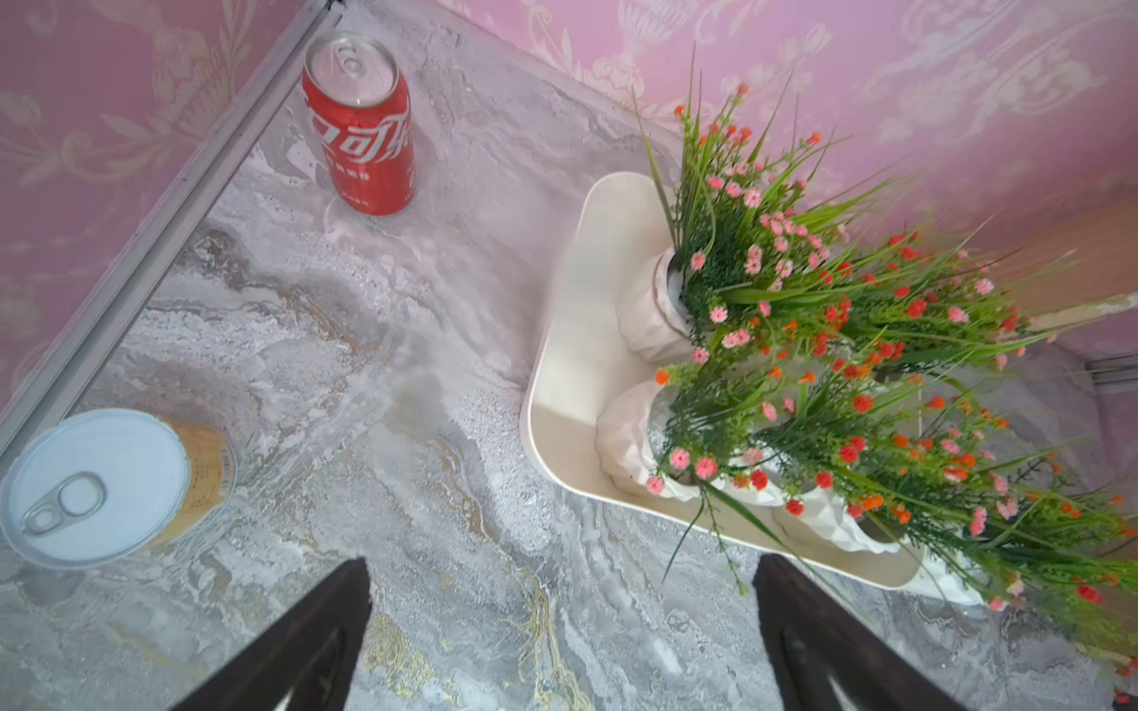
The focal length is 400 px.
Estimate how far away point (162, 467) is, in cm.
21.6
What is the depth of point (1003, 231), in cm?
47.9
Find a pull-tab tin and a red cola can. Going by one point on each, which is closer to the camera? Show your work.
Pull-tab tin: pixel (105, 486), depth ~ 20.8 cm
Red cola can: pixel (363, 135), depth ~ 25.9 cm
Comparison: 20.8 < 25.9
Closer to the camera: pull-tab tin
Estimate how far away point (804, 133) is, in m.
0.450
